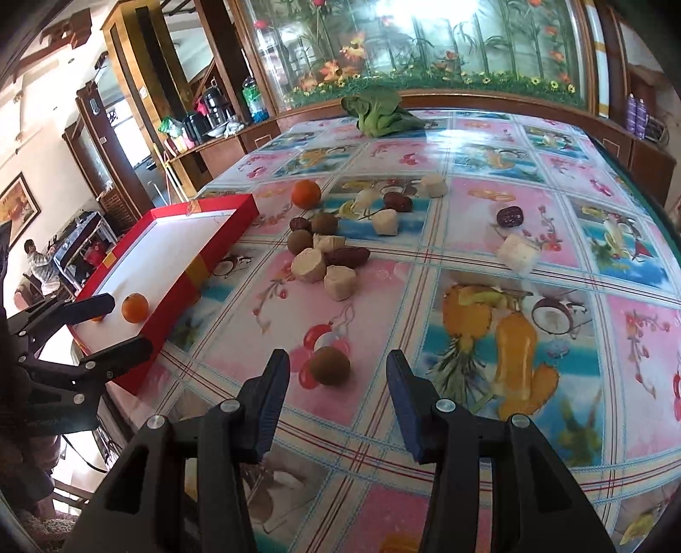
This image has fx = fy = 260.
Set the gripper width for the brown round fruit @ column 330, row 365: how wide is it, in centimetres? 2.3 cm
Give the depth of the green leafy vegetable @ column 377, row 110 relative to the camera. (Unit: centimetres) 38.5 cm
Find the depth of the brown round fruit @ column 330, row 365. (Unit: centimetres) 13.5 cm
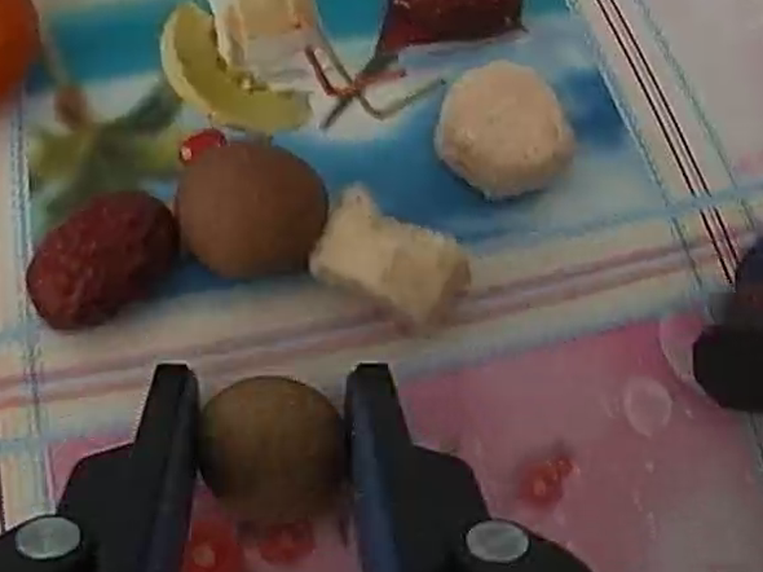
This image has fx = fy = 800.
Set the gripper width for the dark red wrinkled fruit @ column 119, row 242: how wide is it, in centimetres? 1.7 cm
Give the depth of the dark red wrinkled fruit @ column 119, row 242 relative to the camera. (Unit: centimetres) 12.6 cm
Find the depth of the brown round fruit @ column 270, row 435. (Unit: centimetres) 10.4 cm
